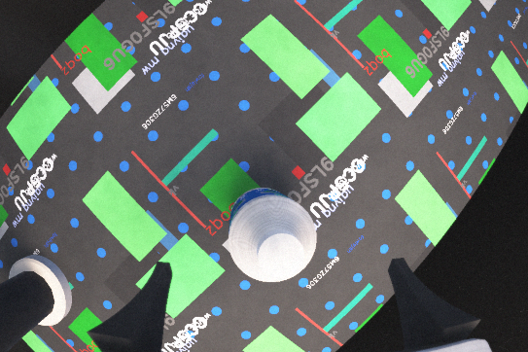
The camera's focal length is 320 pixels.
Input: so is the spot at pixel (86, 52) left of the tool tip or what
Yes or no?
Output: Yes.
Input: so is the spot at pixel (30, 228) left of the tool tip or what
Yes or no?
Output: Yes.
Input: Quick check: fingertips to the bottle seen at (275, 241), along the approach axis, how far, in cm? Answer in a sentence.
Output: For the fingertips to be even with the bottle seen at (275, 241), the arm must advance 5.1 cm.
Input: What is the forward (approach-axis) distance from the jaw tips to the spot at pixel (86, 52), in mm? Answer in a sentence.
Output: Measured along the approach axis, the fingertips are short of the spot at pixel (86, 52) by 247 mm.
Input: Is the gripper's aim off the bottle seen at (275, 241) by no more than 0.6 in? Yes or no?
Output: No.
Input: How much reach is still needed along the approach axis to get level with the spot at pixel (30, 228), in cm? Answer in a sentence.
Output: Measured along the approach axis, the fingertips are short of the spot at pixel (30, 228) by 13.7 cm.
